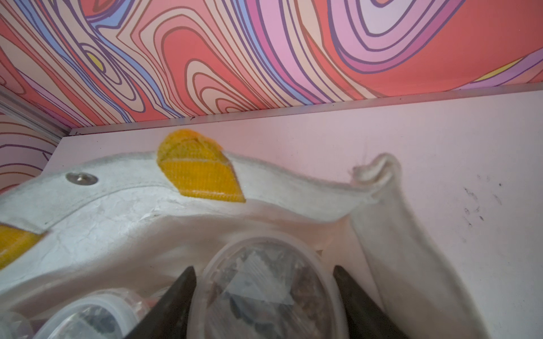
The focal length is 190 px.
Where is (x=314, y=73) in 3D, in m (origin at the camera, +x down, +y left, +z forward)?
(-0.164, -0.095, 0.346)

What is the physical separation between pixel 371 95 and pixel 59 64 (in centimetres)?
61.0

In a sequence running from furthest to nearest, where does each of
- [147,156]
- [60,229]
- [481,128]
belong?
[481,128], [60,229], [147,156]

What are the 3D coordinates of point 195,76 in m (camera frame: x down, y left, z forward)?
(-0.168, 0.131, 0.371)

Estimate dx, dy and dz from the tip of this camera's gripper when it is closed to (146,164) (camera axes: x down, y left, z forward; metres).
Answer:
(-0.053, 0.061, 0.004)

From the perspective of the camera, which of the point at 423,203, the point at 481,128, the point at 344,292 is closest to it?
the point at 344,292

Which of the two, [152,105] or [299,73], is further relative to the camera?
[152,105]

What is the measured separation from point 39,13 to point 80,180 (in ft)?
1.28

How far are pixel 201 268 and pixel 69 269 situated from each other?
9.7 centimetres

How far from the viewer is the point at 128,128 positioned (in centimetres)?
48.4

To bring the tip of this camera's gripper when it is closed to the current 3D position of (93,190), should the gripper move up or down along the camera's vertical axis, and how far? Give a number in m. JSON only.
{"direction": "up", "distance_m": 0.039}

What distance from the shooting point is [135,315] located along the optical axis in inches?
3.80

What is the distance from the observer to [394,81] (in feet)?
1.14

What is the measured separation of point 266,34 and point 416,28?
0.22 metres

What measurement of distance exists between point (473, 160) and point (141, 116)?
641 mm

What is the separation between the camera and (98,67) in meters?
0.37

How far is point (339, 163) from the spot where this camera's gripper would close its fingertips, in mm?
255

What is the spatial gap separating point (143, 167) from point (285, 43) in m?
0.30

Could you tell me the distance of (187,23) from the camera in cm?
29.5

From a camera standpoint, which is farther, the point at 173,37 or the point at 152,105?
the point at 152,105

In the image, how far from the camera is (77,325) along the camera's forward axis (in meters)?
0.10

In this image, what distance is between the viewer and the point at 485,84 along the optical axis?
336 mm

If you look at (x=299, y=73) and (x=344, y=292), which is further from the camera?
(x=299, y=73)

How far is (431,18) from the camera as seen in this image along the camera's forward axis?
10.43 inches

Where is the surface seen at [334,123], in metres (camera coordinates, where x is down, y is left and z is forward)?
(-0.077, -0.132, 0.347)

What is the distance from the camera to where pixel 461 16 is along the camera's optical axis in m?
0.26

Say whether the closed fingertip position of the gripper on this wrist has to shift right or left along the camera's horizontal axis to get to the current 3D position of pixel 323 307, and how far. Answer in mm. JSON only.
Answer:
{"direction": "right", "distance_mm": 26}
